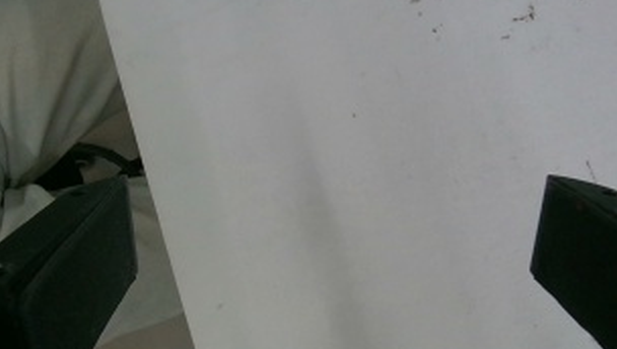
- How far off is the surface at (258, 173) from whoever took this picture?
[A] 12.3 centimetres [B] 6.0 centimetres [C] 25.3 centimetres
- [C] 25.3 centimetres
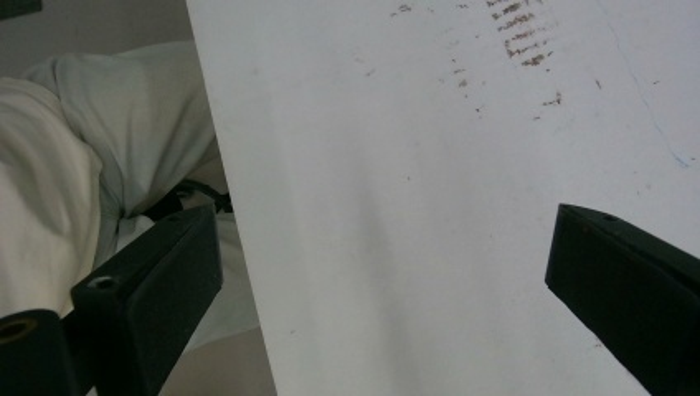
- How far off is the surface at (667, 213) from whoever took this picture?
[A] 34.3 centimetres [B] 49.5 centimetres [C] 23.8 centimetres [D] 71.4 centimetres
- [C] 23.8 centimetres
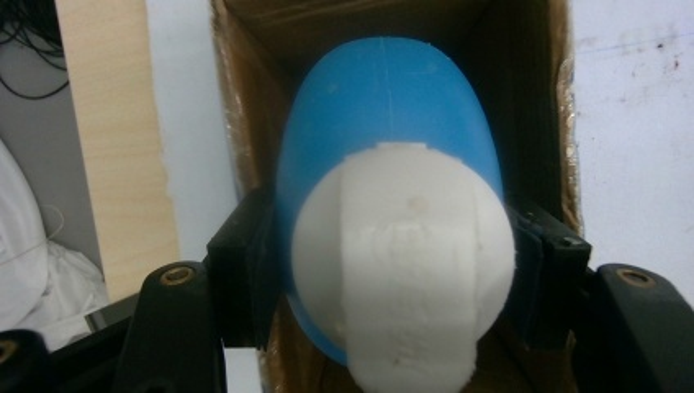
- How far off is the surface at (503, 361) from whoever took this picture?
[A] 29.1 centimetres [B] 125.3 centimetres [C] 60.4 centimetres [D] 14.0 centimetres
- [D] 14.0 centimetres
